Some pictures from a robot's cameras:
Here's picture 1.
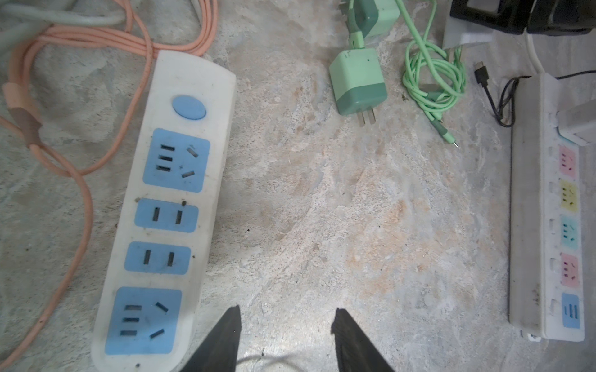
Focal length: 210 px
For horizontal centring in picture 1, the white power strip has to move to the right.
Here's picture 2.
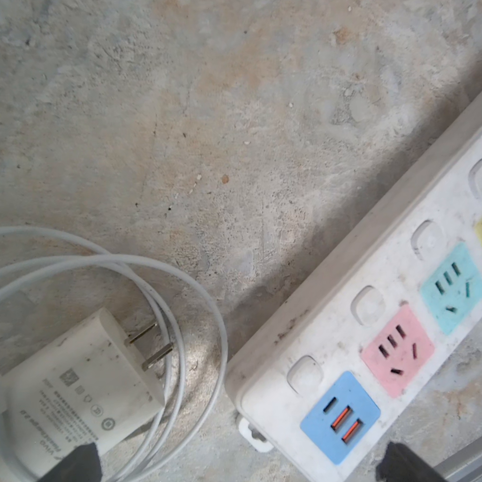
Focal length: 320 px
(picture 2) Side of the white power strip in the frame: right.
